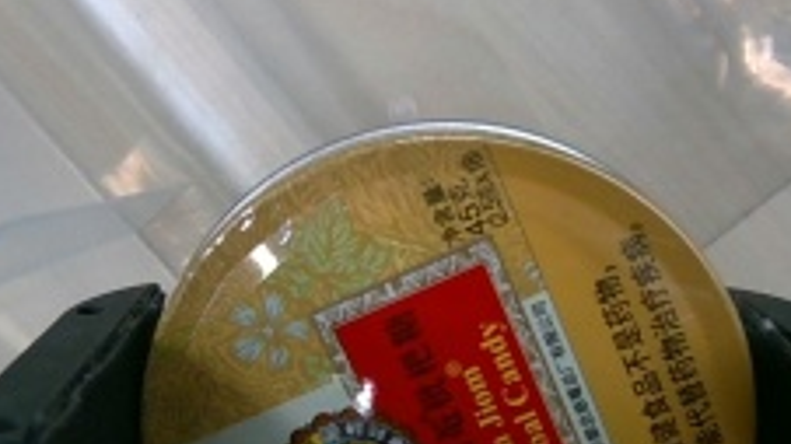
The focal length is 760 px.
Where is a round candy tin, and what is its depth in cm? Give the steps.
Position in the image: (449, 382)
Edge pixels: (145, 414), (750, 414)
Span in the image = 750 − 145 = 605 px
True span ≈ 6.0 cm
Distance from the camera = focal length × true span ÷ span in the image = 760 × 6.0 ÷ 605 = 7.5 cm
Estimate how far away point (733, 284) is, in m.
0.188
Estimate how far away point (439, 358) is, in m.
0.073
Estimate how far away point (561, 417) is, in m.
0.074
